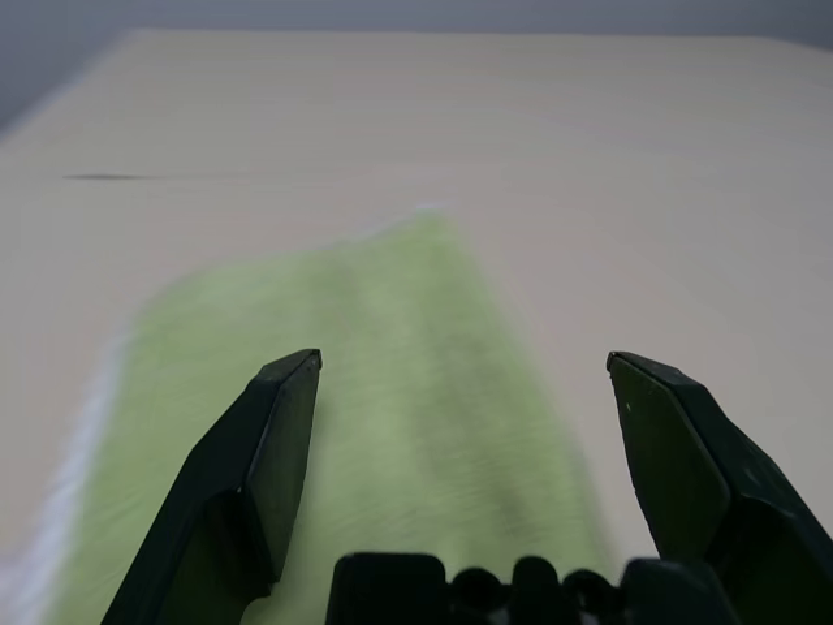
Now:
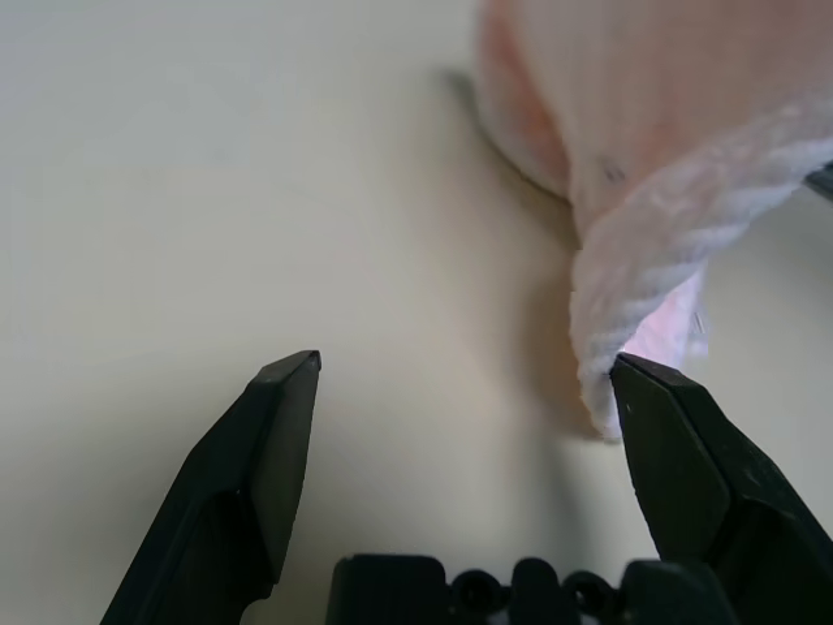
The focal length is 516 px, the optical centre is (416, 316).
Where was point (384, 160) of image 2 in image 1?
[761, 235]
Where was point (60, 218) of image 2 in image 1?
[619, 260]
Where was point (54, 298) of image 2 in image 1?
[644, 291]
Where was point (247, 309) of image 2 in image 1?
[738, 300]
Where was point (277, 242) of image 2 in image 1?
[731, 273]
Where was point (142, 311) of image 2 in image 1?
[688, 298]
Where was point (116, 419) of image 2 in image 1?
[710, 338]
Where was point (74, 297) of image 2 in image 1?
[653, 291]
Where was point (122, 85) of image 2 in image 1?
[596, 202]
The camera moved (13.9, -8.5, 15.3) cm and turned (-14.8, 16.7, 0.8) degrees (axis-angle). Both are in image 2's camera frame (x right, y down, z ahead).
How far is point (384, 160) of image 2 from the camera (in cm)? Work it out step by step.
In image 1: (761, 235)
Lens distortion: small
Corrected for the turn = (761, 235) rotated by (14.8, -16.7, -0.8) degrees = (588, 107)
Disparity in x = 588 - 384 = 204 px
Pixels from centre = 588 - 416 = 172 px
Depth = (focal length × move right - pixels from centre × move ahead) / disparity = (516 × 13.9 - 172 × 15.3) / 204 = (7172.4 - 2631.6) / 204 = 4540.8 / 204 = 22.3 cm
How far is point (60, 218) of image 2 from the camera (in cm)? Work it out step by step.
In image 1: (619, 260)
Lens distortion: small
Corrected for the turn = (619, 260) rotated by (14.8, -16.7, -0.8) degrees = (464, 124)
Disparity in x = 464 - 60 = 404 px
Pixels from centre = 464 - 416 = 48 px
Depth = (focal length × move right - pixels from centre × move ahead) / disparity = (516 × 13.9 - 48 × 15.3) / 404 = (7172.4 - 734.4) / 404 = 6438 / 404 = 15.9 cm
